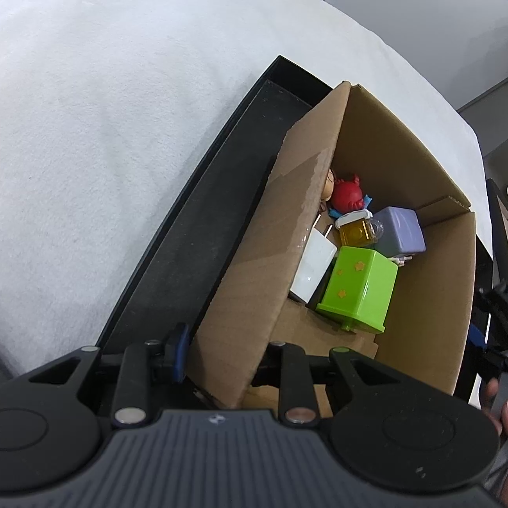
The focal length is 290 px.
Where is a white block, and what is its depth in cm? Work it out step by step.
Position in the image: (313, 269)
Edge pixels: (301, 302), (325, 236)
Span in pixels = √((325 − 301)² + (302 − 236)²) = 70 px
True span ≈ 5.0 cm
Depth = focal length × true span / span in pixels = 290 × 5.0 / 70 = 20.7 cm
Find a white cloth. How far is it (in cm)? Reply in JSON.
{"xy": [63, 136], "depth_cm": 18.4}
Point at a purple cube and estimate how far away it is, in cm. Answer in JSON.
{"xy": [401, 231], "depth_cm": 19.5}
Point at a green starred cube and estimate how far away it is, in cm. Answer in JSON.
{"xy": [356, 289], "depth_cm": 17.9}
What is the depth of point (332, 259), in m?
0.204
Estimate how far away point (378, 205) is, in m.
0.226
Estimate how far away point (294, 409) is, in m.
0.063
